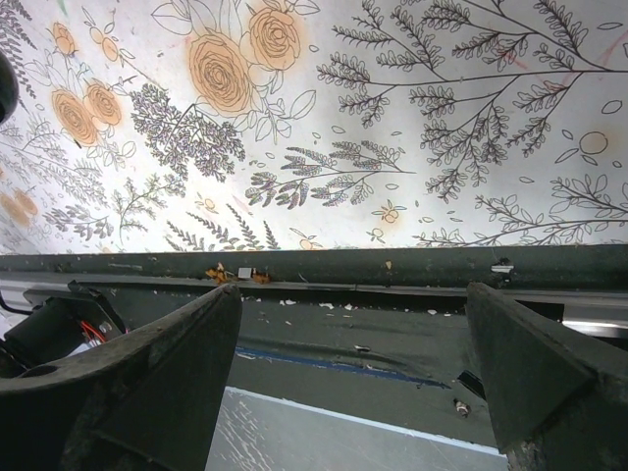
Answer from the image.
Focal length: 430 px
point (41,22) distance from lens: 26.8 cm
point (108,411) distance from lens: 7.5 cm
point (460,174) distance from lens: 18.0 cm
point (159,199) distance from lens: 31.2 cm
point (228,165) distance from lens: 25.5 cm
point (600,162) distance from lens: 14.7 cm
